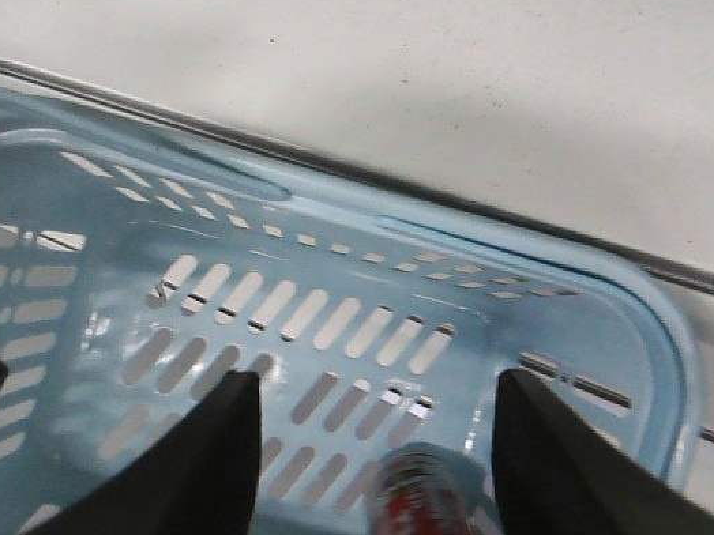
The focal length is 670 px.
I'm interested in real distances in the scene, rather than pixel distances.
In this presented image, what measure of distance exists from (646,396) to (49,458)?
1.007 ft

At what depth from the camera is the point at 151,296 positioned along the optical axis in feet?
1.193

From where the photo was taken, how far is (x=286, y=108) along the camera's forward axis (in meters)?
0.339

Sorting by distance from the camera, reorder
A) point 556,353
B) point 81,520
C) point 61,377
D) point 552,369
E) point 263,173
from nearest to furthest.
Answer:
point 81,520, point 263,173, point 556,353, point 552,369, point 61,377

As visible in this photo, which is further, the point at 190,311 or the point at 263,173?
the point at 190,311

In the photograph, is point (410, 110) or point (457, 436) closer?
point (410, 110)

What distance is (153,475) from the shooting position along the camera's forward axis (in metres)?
0.083

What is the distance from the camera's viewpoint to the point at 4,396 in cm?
33.6

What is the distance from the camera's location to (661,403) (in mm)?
191

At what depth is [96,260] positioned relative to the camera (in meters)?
0.358

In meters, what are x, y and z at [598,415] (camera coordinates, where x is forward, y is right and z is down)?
(0.244, 0.088, 0.054)

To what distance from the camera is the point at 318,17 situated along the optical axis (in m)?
0.355

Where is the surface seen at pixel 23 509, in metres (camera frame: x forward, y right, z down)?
(0.342, -0.164, 0.119)

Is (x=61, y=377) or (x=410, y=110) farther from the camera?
(x=61, y=377)

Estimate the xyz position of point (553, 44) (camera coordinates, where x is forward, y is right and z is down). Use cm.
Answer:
(30.2, 8.9, -10.2)

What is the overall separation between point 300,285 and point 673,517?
0.275 m

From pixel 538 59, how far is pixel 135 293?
236 mm

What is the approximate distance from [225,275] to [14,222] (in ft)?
0.331

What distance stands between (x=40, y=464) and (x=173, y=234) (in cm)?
14.2

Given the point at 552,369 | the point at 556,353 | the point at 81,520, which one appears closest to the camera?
the point at 81,520

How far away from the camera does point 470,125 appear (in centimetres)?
30.1

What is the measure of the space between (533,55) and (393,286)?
0.128 metres

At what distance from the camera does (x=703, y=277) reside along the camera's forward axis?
0.801 feet
